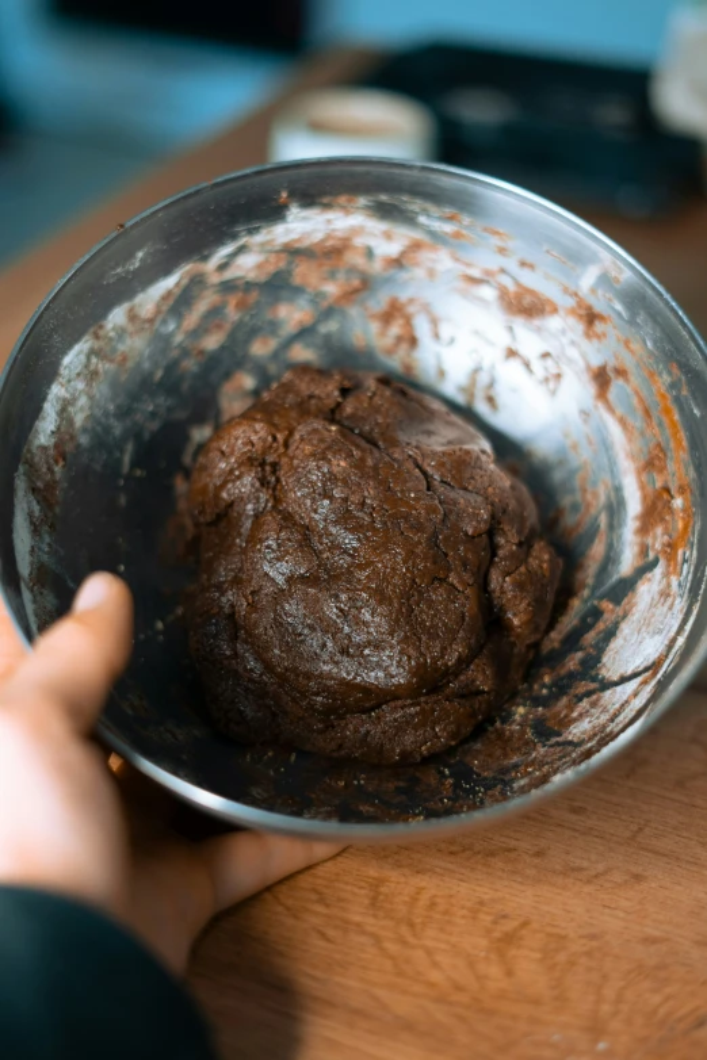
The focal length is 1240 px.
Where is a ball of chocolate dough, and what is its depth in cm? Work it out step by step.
Location: (360, 570)
Edges: (309, 367), (409, 760)
Apparent size = sqrt((409 - 309)^2 + (760 - 367)^2) = 406 px
Actual size: about 13.5 cm
Depth = focal length * actual size / apparent size = 1240 * 13.5 / 406 = 41.2 cm
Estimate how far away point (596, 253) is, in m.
0.407
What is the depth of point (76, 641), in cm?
32.5
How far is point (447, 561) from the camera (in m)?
0.411
